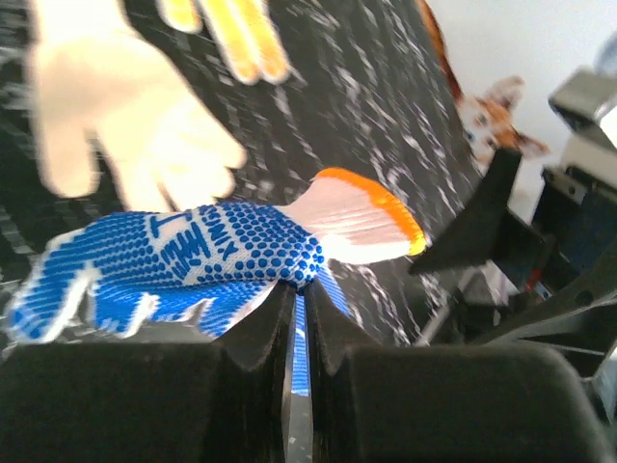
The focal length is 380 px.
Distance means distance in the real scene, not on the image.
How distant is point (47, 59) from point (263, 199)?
0.670ft

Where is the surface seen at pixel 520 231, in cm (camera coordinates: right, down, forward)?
(16.6, -0.2, 28.4)

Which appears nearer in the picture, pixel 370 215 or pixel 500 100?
pixel 370 215

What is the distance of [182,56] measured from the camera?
0.343 meters

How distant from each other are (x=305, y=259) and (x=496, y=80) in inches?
27.74

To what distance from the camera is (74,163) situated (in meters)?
0.272

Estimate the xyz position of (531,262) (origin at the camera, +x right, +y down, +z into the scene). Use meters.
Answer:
(0.170, 0.021, 0.277)

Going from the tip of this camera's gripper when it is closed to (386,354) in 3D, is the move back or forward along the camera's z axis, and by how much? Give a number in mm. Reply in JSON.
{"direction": "back", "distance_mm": 116}

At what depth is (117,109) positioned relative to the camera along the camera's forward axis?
11.62 inches

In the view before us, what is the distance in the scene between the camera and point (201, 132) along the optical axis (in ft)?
1.121

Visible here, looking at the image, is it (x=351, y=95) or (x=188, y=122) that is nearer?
(x=188, y=122)

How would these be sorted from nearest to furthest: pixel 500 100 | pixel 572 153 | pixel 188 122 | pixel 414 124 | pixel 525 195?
pixel 572 153 → pixel 188 122 → pixel 414 124 → pixel 500 100 → pixel 525 195

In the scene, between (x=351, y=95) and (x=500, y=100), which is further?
(x=500, y=100)

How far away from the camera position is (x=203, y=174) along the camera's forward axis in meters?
0.338

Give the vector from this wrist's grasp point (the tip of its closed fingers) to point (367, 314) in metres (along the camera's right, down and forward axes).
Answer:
(0.082, 0.079, 0.311)

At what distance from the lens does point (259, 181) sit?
38.1cm

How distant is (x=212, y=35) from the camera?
0.364 m

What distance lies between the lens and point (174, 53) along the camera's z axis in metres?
0.338

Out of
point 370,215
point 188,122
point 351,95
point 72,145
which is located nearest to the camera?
point 370,215

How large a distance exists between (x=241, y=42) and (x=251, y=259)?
311 millimetres

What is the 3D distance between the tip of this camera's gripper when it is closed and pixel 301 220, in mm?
24

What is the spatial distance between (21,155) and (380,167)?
0.393 meters

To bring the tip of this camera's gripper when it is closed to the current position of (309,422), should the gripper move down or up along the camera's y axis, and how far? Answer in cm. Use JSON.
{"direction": "down", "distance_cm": 17.4}

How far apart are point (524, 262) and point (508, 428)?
0.972 ft

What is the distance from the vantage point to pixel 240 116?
376 mm

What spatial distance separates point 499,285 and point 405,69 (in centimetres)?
40.5

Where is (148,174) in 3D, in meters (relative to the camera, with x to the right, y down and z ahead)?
(-0.124, -0.050, 0.307)
